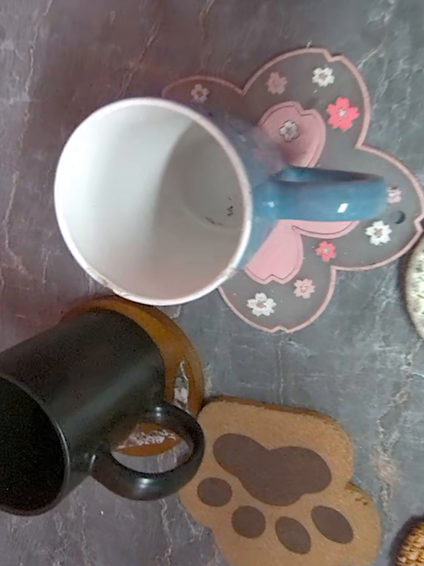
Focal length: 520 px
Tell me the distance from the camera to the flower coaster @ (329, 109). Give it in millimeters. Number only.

265

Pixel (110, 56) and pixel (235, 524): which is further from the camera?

pixel (235, 524)

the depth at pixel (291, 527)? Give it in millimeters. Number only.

340

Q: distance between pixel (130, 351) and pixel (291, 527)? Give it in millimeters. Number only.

141

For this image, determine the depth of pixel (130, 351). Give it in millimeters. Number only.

316

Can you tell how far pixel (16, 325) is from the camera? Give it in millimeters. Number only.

391

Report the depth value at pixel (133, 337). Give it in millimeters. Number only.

325

